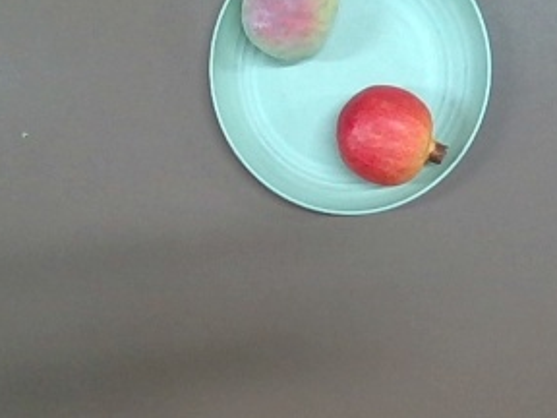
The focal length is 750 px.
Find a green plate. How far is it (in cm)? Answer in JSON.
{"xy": [409, 29], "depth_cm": 60.1}
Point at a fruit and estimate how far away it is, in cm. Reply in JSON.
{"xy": [385, 142], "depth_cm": 55.9}
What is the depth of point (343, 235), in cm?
65.0
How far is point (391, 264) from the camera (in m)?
0.656
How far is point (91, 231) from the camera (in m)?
0.651
